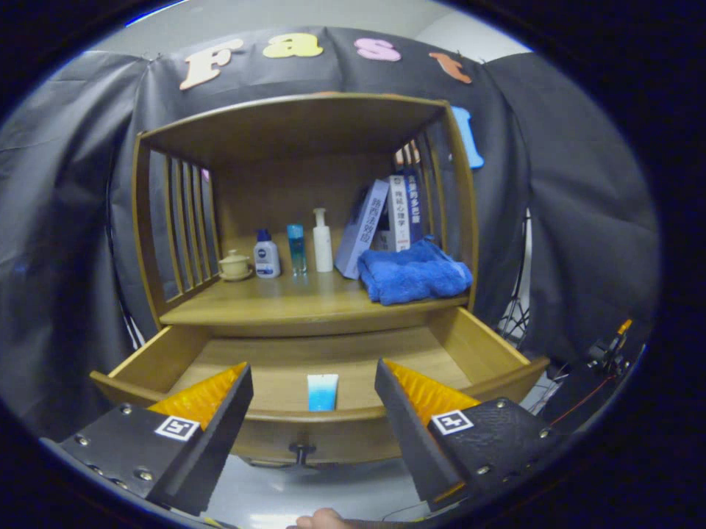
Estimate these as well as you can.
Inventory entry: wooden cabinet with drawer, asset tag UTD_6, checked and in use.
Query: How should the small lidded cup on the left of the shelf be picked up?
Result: Grip it gently and keep it upright so the lid doesn't fall off.
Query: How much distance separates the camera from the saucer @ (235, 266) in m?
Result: 0.561 m
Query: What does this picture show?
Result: A two-jawed gripper faces a wooden cabinet with bottles, books, a lidded cup and a blue cloth on its shelf, and an open drawer holding a blue and white tube.
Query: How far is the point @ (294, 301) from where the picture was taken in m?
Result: 0.422 m
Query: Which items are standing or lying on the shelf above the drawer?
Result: Lidded cup, three bottles, books, blue cloth
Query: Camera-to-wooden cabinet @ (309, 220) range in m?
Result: 0.656 m
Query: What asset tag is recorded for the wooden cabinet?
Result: UTD_6
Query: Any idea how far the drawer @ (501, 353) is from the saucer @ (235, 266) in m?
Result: 0.598 m
